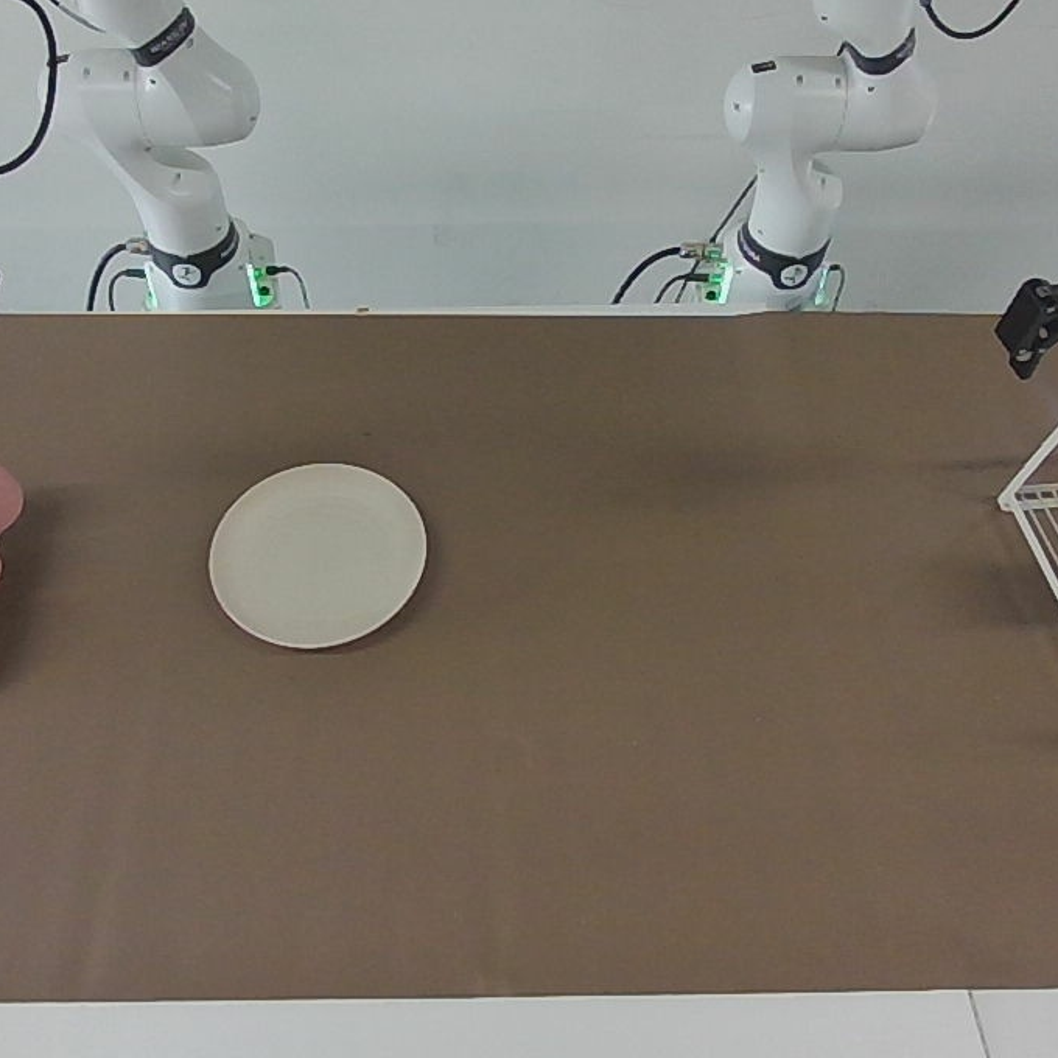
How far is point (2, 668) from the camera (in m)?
0.946
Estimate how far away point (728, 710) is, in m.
0.935
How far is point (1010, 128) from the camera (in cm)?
177.0
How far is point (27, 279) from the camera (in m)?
1.955
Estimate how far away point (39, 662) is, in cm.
95.0
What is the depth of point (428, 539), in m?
1.025
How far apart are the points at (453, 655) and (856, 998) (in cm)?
45.8
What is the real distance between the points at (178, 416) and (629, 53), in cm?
101.7
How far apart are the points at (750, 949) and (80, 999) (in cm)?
55.5
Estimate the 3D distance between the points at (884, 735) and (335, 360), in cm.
75.6
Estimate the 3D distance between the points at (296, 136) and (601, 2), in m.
0.578
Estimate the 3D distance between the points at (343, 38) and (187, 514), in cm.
94.4
